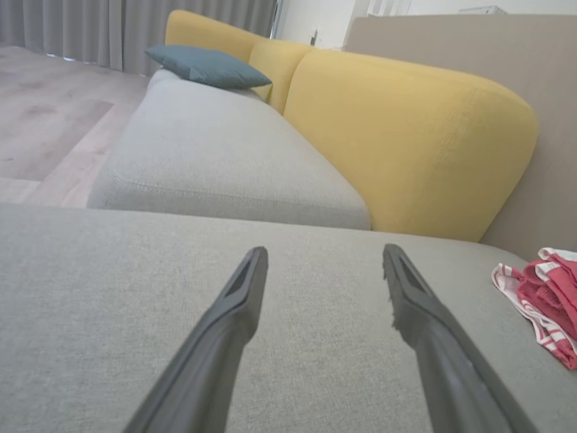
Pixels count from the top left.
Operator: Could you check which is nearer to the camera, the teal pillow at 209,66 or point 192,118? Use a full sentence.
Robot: Between the teal pillow at 209,66 and point 192,118, the one that comes first in depth is point 192,118.
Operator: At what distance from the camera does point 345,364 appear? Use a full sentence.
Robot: Seen from the camera, point 345,364 lies at a depth of 22.5cm.
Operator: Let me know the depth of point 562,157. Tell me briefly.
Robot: Point 562,157 sits 60.9cm from the camera.
